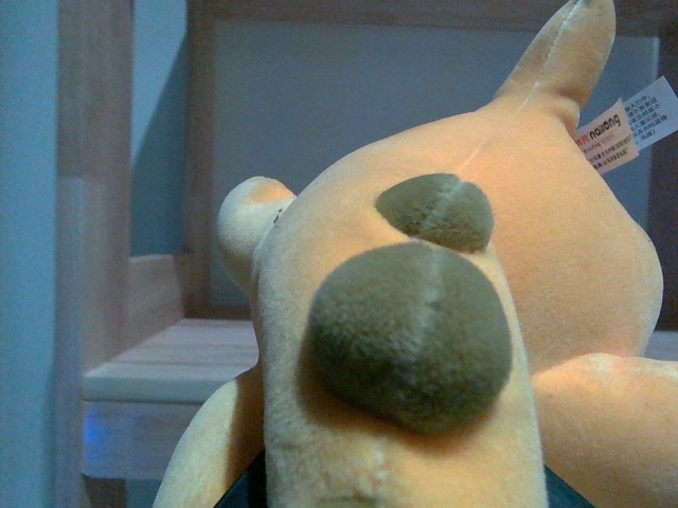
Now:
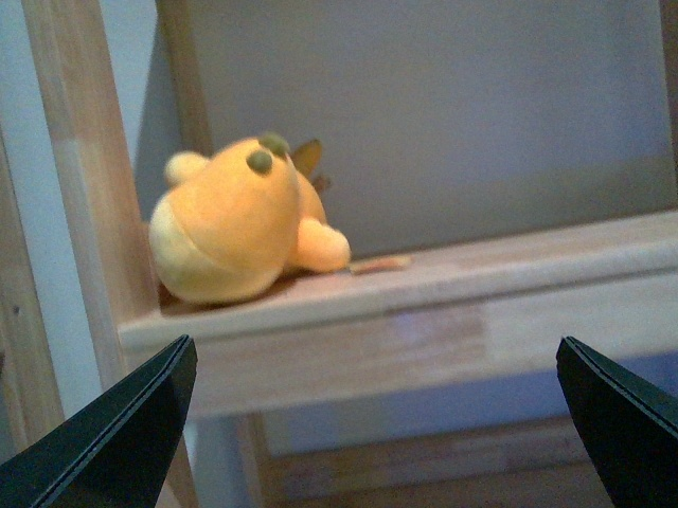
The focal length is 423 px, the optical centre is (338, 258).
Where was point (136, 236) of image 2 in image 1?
[121, 273]
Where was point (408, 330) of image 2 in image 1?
hidden
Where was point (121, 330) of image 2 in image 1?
[87, 378]
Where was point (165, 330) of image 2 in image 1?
[134, 386]
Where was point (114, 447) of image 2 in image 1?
on the gripper
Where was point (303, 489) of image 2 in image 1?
out of view
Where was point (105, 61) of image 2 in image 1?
[127, 97]
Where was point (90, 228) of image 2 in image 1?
[78, 270]
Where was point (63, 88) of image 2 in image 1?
[81, 125]
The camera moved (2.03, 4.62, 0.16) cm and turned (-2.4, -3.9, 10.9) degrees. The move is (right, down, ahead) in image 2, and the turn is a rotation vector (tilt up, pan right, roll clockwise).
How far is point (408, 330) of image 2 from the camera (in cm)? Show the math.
In image 1: hidden, so can't triangulate
Depth ~ 28.0 cm
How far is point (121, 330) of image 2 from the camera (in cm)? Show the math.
In image 1: (87, 378)
Lens distortion: small
Without the rotation = (87, 378) rotated by (2.4, 3.9, -10.9) degrees = (151, 396)
Parallax in y = 396 - 330 = 66 px
Pixels from centre = 396 - 258 = 138 px
Depth = (focal length * move down - pixels from centre * move ahead) / parallax = (423 * 4.62 - 138 * 0.16) / 66 = (1954.26 - 22.08) / 66 = 1932.18 / 66 = 29.3 cm
